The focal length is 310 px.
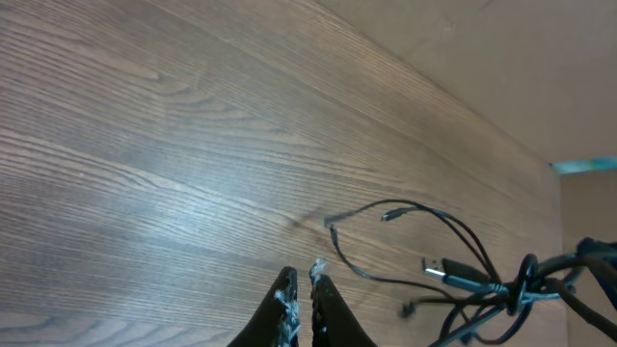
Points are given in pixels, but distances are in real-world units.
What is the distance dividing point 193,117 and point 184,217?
128 millimetres

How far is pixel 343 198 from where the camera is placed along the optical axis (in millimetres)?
513

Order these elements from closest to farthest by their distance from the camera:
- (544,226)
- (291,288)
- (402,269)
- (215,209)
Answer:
(291,288), (215,209), (402,269), (544,226)

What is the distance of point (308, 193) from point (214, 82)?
20.6 cm

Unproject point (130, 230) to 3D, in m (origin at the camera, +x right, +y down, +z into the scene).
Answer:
(-0.199, 0.063, 0.347)

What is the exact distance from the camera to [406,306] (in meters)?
0.55

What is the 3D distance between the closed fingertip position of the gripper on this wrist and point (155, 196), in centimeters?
32.5

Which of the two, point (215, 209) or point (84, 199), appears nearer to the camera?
point (84, 199)

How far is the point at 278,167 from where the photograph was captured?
459 mm

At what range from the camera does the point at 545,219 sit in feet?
2.91

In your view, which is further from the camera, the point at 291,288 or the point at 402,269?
the point at 402,269

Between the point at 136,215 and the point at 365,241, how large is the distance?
343 millimetres

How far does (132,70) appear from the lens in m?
0.37

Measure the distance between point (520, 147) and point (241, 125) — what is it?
0.81 m

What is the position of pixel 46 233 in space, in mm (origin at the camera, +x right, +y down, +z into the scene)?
(-261, 60, 308)

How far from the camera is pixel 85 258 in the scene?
322mm

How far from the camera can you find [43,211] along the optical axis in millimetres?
310

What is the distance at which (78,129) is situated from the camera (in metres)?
0.34

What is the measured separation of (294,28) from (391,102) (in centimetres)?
23.3

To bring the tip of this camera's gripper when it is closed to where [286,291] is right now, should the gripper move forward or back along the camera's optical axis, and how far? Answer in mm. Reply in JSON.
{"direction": "back", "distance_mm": 19}

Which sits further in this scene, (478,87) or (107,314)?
(478,87)

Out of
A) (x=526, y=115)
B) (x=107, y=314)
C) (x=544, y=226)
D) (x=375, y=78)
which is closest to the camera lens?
(x=107, y=314)

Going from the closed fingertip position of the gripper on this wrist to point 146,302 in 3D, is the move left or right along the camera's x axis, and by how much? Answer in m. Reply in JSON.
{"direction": "left", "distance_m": 0.180}

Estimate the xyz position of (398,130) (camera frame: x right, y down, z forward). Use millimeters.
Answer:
(173, -84, 610)

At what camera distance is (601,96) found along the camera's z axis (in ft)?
2.12

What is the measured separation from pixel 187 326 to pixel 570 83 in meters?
0.80

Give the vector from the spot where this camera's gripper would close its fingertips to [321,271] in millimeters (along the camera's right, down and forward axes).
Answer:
(19, 112, 374)
